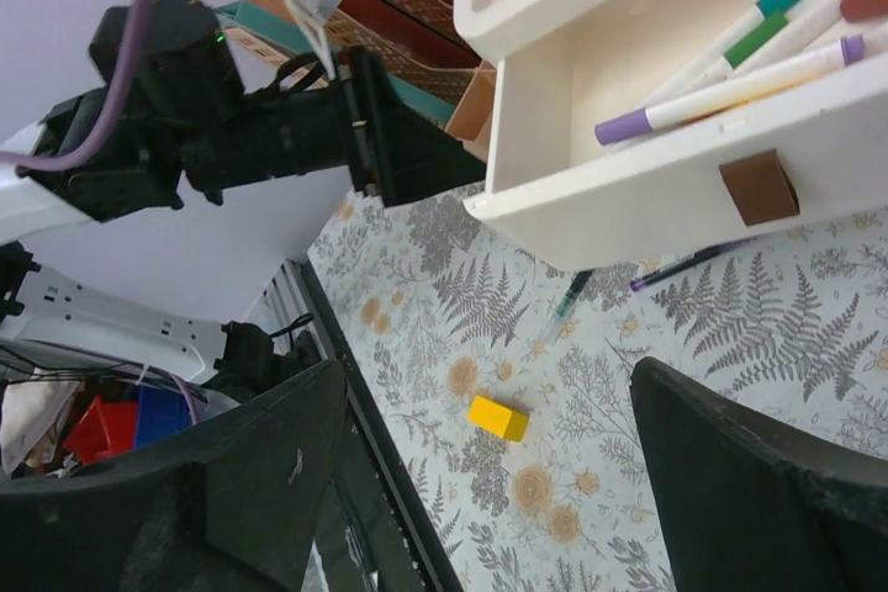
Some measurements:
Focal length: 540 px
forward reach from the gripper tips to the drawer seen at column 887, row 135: 7.7 centimeters
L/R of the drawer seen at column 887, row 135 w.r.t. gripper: right
